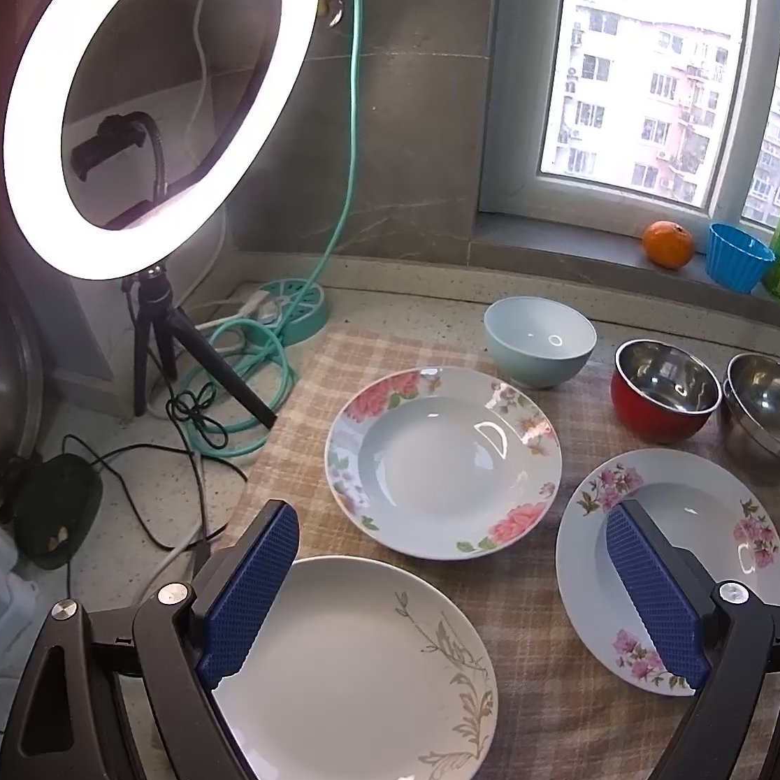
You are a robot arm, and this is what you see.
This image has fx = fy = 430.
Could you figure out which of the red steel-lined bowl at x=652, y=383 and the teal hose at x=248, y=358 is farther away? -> The teal hose is more distant.
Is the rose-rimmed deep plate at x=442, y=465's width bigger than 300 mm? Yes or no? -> no
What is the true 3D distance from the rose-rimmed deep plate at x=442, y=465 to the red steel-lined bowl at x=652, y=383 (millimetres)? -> About 228 mm apart.
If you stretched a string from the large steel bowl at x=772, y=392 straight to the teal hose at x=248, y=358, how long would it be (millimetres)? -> The distance is about 593 mm.
